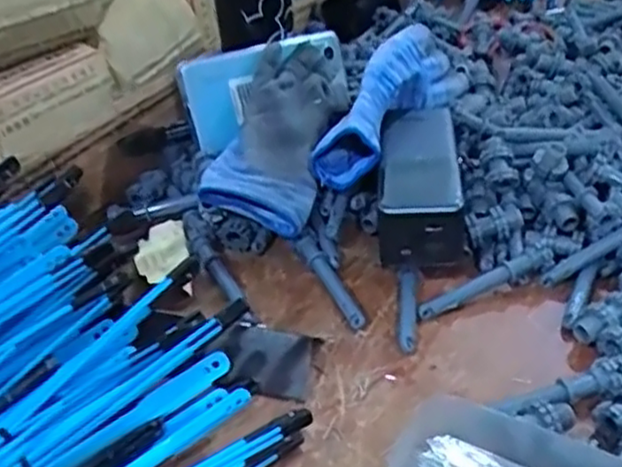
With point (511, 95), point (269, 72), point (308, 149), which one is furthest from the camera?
point (511, 95)

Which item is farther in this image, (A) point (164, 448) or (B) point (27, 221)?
(B) point (27, 221)

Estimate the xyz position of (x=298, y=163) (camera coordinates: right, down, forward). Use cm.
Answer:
(-0.9, -5.1, 51.6)

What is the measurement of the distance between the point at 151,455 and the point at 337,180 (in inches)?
9.94

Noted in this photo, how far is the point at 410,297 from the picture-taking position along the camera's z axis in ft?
1.511

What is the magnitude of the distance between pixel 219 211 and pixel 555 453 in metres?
0.284

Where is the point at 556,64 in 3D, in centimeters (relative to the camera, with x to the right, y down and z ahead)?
(22.0, -15.1, 63.4)

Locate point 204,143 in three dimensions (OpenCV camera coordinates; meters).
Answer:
(-0.083, -0.070, 0.555)

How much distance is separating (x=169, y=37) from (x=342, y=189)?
1.715m

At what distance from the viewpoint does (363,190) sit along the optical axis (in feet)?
1.721

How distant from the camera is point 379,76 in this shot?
1.609 ft

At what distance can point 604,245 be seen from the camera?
462 mm

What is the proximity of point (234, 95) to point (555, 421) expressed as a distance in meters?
0.341

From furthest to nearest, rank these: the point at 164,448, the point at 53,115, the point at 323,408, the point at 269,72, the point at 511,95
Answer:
the point at 53,115 → the point at 511,95 → the point at 269,72 → the point at 323,408 → the point at 164,448

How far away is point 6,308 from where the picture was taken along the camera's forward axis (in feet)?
1.166

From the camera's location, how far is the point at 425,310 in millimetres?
451

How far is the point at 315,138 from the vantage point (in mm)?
509

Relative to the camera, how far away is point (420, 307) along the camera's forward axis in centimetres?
45.3

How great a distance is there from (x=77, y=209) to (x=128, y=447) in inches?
10.68

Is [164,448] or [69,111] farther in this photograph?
[69,111]

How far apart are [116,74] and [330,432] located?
176.1cm

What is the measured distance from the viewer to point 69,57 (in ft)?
6.374
